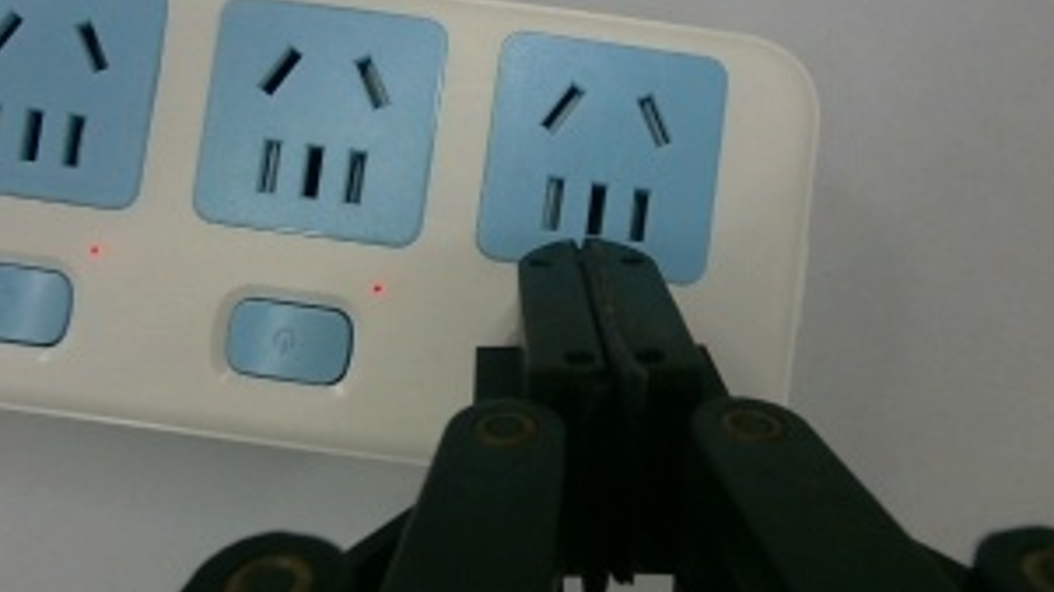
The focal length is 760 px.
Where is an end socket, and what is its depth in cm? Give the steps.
Location: (604, 148)
Endpoints: (487, 142), (717, 170)
Apparent size = sqrt((717 - 487)^2 + (170 - 142)^2) = 232 px
Physical size ≈ 3.4 cm
Depth = focal length * physical size / apparent size = 760 * 3.4 / 232 = 11.1 cm
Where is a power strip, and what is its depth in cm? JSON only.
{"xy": [302, 183], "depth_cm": 11.2}
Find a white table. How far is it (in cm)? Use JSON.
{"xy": [1038, 96], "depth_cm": 14.4}
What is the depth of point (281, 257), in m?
0.11
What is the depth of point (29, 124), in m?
0.11
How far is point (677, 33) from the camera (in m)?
0.11
